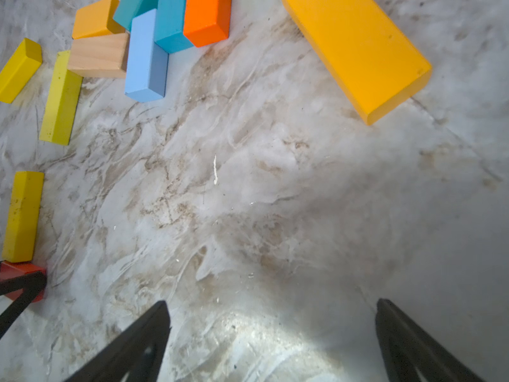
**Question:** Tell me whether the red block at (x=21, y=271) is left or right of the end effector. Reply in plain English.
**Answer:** To reach the red block at (x=21, y=271), the hand has to go left.

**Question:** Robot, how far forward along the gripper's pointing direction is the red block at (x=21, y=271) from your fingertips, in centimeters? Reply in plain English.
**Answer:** To be level with the red block at (x=21, y=271), the gripper must still advance 8.8 cm.

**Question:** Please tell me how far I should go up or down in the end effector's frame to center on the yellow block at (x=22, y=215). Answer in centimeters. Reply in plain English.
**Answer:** The gripper's vertical error to the yellow block at (x=22, y=215), expressed in its own frame, is 3.4 cm down.

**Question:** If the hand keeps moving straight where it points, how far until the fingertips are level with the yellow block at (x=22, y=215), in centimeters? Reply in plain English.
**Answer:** The gripper's remaining advance to be level with the yellow block at (x=22, y=215) is 12.4 cm.

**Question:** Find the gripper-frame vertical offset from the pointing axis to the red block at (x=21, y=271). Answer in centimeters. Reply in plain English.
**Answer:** The up/down offset of the red block at (x=21, y=271) from the tool axis, in gripper coordinates, is 7.0 cm down.

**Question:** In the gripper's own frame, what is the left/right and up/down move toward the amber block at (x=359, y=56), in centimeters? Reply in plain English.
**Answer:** The sideways and vertical offset from the gripper's axis to the amber block at (x=359, y=56) is 3.8 cm right and 9.5 cm up.

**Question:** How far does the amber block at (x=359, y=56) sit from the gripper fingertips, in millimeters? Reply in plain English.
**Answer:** The distance from the fingertips to the amber block at (x=359, y=56) is 115 mm.

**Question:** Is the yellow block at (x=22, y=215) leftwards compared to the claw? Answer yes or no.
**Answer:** Yes.

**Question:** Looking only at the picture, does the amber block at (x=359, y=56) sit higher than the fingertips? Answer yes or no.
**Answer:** Yes.

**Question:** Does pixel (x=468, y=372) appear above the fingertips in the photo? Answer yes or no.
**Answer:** No.

